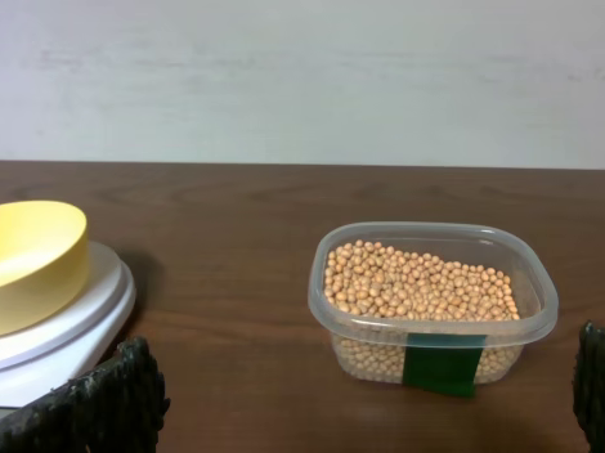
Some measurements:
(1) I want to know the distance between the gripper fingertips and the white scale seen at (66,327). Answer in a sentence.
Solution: The Euclidean distance from the gripper fingertips to the white scale seen at (66,327) is 0.276m.
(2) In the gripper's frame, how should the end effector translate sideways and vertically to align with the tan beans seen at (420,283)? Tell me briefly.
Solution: Move 0.045m right and 0.093m down.
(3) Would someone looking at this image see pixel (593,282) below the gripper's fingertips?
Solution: No.
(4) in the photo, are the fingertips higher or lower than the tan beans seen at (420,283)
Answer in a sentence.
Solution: In the photo, the fingertips appear lower than the tan beans seen at (420,283).
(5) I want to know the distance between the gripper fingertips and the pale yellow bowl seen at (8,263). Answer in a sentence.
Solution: The Euclidean distance from the gripper fingertips to the pale yellow bowl seen at (8,263) is 0.360m.
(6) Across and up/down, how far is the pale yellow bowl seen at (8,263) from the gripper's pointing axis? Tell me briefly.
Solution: Move the gripper 0.277m left and 0.089m down.
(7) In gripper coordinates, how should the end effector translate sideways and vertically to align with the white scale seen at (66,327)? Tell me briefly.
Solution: Shift 0.201m left and 0.108m down.
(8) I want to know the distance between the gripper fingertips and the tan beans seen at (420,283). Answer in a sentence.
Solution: The Euclidean distance from the gripper fingertips to the tan beans seen at (420,283) is 0.218m.
